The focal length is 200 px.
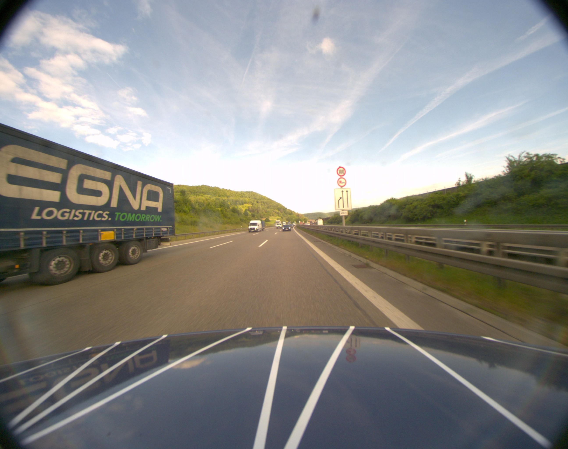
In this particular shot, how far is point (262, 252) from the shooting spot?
39.6 feet

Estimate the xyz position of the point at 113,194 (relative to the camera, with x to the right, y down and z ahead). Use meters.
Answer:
(-6.41, -1.19, 7.45)

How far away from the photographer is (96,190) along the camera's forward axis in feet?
22.3

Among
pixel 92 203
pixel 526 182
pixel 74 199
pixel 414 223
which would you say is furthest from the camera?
pixel 414 223

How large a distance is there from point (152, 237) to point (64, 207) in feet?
12.7

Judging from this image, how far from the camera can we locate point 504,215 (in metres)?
24.1

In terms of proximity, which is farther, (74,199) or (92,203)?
(92,203)

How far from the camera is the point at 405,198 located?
49.5 m

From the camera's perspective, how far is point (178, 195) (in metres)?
57.1

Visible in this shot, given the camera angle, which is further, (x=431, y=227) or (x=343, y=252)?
(x=431, y=227)

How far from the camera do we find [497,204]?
26547 mm

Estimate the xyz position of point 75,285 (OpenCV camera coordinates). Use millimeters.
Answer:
(-6329, 1768, 6016)

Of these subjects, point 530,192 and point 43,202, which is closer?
point 43,202

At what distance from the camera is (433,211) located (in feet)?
117

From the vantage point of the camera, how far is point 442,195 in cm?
3603

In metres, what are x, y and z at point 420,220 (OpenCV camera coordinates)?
(25.68, -1.09, 37.71)

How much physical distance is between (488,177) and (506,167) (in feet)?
6.88

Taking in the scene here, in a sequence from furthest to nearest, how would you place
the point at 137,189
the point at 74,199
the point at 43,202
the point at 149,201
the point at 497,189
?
the point at 497,189 → the point at 149,201 → the point at 137,189 → the point at 74,199 → the point at 43,202

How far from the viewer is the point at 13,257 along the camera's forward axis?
5020 millimetres

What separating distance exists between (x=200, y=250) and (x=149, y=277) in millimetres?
7239

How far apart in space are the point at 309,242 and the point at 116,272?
12.5m

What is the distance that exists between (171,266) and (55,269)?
3.37m

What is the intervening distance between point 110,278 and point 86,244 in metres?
1.30
